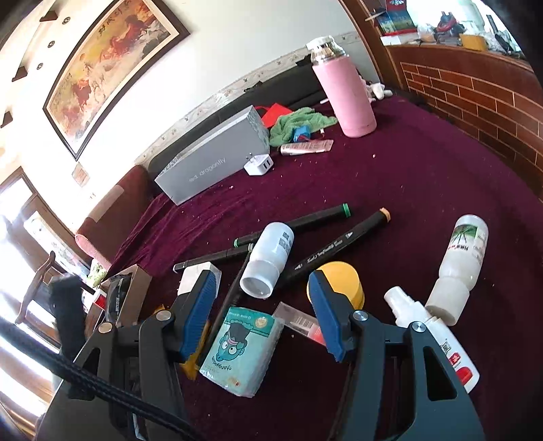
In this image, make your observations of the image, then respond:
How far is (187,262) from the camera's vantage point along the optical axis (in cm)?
28.3

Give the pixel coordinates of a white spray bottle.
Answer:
(438, 336)

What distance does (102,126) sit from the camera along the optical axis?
1.434m

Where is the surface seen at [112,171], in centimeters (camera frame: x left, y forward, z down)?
(157.4, 176.6, -55.1)

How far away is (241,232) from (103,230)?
4.586 feet

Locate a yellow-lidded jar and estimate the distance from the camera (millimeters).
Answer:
(343,282), 131 millimeters

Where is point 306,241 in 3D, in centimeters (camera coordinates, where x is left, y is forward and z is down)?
(-4.8, 21.7, 2.0)

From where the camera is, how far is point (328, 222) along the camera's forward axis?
213mm

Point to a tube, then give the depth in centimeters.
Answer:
(305, 147), 35.3 centimeters

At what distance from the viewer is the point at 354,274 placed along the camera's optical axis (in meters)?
0.130

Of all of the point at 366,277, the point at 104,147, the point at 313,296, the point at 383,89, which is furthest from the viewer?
the point at 104,147

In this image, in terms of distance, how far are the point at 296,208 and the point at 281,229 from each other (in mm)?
69

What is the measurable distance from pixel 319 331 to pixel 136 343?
11.6 centimetres

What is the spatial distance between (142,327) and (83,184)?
280.4 cm

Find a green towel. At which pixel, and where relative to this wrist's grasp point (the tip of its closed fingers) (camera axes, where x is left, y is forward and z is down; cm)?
(299,124), offset (-8.5, 30.4, -26.0)

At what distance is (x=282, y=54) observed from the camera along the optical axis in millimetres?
1162

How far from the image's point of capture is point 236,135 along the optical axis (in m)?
0.399

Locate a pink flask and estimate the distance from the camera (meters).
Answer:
(346, 92), 0.256 meters

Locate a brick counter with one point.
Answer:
[475, 95]

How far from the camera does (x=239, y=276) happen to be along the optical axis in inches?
8.28

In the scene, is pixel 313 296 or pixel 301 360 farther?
pixel 301 360

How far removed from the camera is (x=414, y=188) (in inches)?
7.06

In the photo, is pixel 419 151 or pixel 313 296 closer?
pixel 313 296
